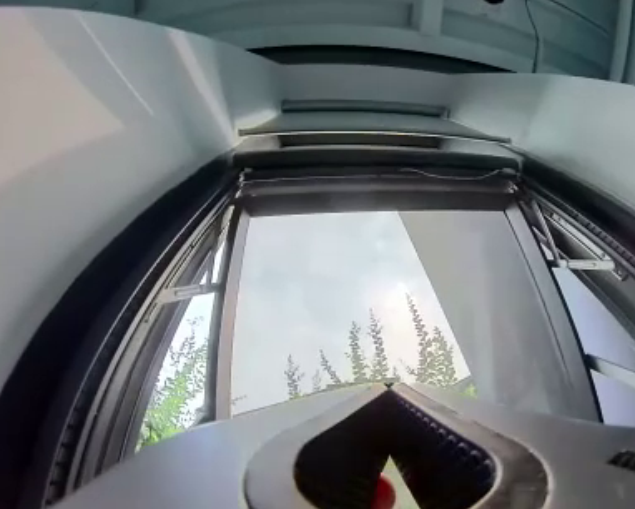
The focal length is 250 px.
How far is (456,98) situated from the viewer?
856 millimetres

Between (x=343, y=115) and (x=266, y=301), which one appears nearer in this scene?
(x=266, y=301)

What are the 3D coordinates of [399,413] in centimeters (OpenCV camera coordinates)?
(2.9, 6.4, 8.5)

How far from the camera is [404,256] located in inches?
19.18

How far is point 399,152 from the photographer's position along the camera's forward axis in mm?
503

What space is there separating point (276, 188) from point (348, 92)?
75.0 centimetres

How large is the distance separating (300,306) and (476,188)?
1.512 ft

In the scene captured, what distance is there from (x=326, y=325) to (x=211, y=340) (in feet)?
0.618

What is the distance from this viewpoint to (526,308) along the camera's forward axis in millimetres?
390

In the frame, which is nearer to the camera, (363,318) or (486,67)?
(363,318)

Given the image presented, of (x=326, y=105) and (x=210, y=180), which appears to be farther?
(x=326, y=105)

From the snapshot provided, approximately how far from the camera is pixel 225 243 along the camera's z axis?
483mm

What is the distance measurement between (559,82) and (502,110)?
0.240 metres

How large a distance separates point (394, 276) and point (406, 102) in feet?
3.026

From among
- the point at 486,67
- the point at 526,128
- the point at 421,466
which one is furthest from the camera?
the point at 486,67

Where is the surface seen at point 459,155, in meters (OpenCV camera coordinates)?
(0.312, -0.234, 0.488)

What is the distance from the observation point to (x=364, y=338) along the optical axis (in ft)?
1.331

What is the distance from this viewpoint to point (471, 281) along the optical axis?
444 mm

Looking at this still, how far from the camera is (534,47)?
78.0cm

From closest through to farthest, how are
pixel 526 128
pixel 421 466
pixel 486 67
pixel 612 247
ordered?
pixel 421 466
pixel 612 247
pixel 526 128
pixel 486 67

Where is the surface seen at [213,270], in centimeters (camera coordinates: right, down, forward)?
(-18.2, 2.6, 44.8)

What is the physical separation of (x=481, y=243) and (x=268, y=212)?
1.575 feet

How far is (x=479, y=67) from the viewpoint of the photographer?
3.082 feet
